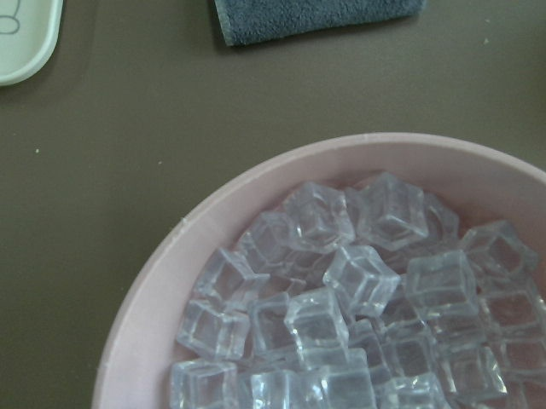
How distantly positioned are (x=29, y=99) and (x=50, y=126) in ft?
0.07

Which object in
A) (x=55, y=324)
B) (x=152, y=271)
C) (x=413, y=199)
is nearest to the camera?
(x=152, y=271)

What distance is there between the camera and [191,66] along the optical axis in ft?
0.79

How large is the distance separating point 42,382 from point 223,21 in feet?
0.77

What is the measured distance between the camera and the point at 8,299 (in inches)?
9.11

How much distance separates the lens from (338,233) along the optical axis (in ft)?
0.54

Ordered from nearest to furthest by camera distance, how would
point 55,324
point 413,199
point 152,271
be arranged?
1. point 152,271
2. point 413,199
3. point 55,324

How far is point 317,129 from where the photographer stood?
0.776 feet

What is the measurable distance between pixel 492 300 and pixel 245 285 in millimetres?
103

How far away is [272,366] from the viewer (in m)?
0.17

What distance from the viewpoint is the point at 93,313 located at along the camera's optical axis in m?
0.23

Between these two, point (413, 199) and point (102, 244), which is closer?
point (413, 199)

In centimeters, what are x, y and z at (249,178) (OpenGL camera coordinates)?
(-0.8, 0.8, -13.2)

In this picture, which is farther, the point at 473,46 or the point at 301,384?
the point at 473,46

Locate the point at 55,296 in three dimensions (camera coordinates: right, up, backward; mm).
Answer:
(-128, -55, -231)

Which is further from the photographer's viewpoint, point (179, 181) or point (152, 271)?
point (179, 181)

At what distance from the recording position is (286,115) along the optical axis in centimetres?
23.8

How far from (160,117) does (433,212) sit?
16.5 centimetres

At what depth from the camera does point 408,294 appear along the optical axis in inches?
6.63

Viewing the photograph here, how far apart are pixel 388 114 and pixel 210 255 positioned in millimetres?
139

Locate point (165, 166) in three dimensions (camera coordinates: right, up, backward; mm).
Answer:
(-65, 22, -237)

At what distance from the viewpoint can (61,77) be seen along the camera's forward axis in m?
0.24

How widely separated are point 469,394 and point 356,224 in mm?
84
